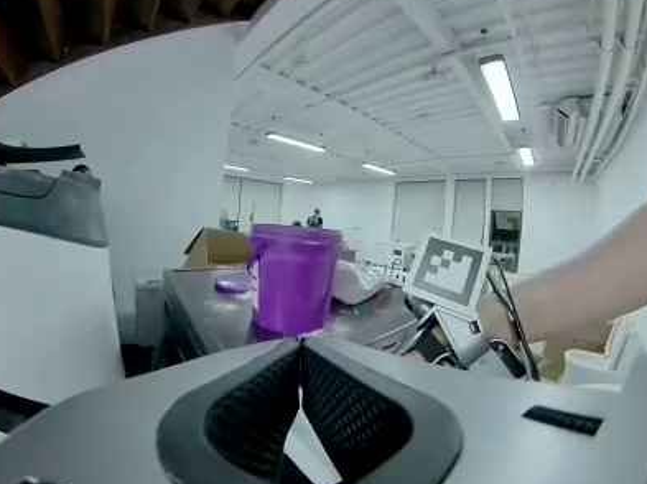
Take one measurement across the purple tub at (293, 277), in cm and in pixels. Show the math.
Real span: about 12.4 cm
Edges: (256, 280), (333, 280)
Apparent span = 333 - 256 = 77 px
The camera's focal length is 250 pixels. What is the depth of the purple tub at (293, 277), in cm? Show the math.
Depth = focal length * real span / apparent span = 250 * 12.4 / 77 = 40.3 cm
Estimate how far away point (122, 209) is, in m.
1.349
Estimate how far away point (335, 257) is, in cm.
40.1
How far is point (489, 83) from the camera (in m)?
1.588
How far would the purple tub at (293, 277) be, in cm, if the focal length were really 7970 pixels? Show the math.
Depth = focal length * real span / apparent span = 7970 * 12.4 / 77 = 1283.5 cm
